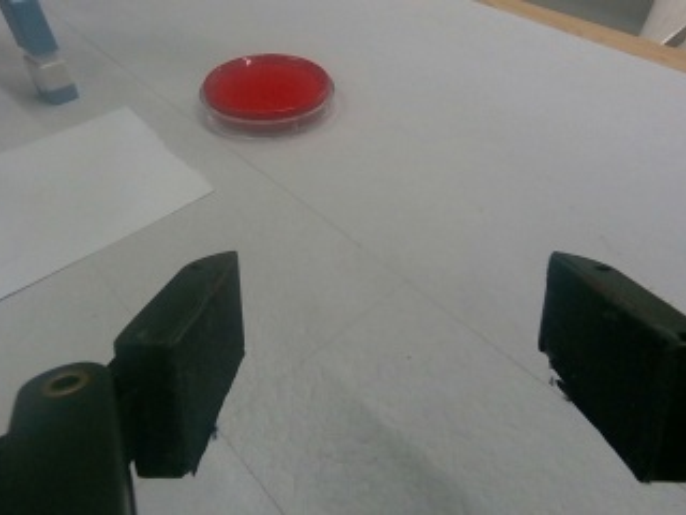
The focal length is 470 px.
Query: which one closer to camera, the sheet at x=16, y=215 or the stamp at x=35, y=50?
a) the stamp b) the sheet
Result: b) the sheet
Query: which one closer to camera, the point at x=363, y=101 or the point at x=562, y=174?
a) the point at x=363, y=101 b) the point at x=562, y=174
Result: b) the point at x=562, y=174
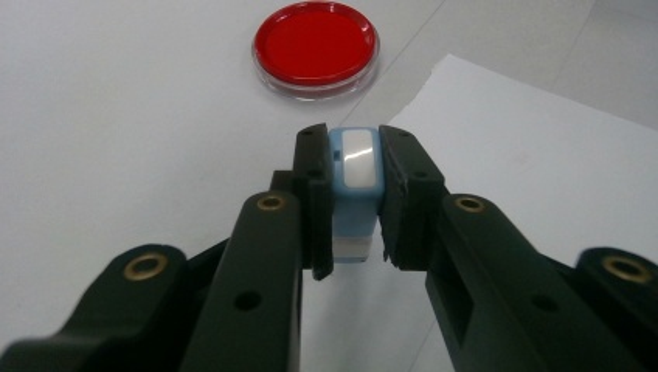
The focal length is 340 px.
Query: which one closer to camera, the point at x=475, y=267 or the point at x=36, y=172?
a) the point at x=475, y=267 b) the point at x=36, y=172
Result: a) the point at x=475, y=267
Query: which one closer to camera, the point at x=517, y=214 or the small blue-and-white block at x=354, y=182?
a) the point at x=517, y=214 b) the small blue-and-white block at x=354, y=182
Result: b) the small blue-and-white block at x=354, y=182
